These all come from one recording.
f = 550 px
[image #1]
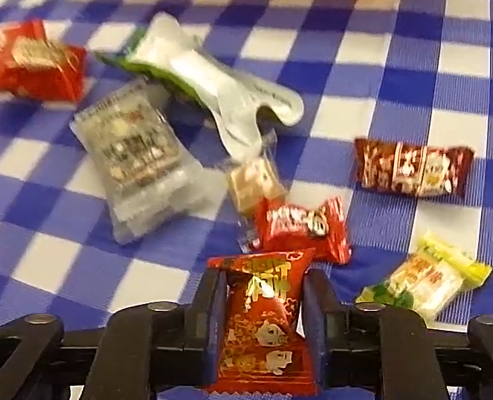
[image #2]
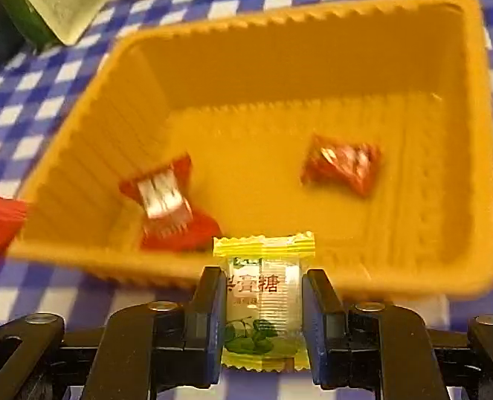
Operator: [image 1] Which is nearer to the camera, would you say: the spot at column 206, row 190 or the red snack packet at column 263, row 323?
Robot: the red snack packet at column 263, row 323
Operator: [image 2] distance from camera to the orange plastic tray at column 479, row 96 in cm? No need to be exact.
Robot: roughly 26cm
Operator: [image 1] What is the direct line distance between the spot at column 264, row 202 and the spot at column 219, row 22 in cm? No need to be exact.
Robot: roughly 16cm
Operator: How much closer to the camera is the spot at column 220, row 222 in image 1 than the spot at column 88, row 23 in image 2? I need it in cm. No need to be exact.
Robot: 38cm
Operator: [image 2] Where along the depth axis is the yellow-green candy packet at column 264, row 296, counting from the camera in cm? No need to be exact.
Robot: roughly 13cm
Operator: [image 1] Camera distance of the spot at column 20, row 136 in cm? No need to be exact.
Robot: roughly 31cm
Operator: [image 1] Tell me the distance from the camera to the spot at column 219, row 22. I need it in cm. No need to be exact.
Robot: roughly 34cm
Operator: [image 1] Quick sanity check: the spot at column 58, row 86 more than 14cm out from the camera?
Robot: yep
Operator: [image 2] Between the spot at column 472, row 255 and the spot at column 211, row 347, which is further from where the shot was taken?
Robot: the spot at column 472, row 255
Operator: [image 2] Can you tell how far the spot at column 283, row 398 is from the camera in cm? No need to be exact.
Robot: roughly 26cm
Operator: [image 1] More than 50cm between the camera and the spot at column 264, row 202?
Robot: nope
